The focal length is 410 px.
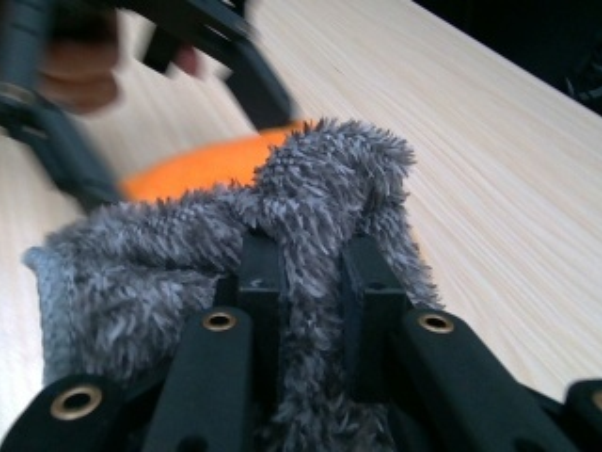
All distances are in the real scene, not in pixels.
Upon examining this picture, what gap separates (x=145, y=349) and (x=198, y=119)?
280 mm

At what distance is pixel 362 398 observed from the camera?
7.8cm

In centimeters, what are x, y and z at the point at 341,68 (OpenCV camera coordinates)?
(4.2, -16.8, 44.1)

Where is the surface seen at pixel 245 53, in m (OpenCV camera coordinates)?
(-0.024, -0.074, 0.173)

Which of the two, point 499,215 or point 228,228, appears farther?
point 499,215

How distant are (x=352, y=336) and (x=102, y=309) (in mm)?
50

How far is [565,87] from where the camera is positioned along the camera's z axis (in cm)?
155.1

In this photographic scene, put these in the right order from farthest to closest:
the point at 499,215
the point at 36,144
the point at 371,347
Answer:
the point at 499,215 → the point at 36,144 → the point at 371,347

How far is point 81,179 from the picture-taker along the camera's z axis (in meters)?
0.119

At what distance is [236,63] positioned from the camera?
176mm

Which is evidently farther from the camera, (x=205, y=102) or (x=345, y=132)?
(x=205, y=102)

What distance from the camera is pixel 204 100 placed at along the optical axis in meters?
0.350

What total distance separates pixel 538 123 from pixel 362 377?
0.456 metres

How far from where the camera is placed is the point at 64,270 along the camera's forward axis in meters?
0.084

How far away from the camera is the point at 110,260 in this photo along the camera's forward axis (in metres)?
0.090

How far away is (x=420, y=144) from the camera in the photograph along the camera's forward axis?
1.224 ft

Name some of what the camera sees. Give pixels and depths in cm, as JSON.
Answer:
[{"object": "grey cloth", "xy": [158, 277], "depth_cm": 8.6}]

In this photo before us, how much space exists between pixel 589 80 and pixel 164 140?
187.0 cm
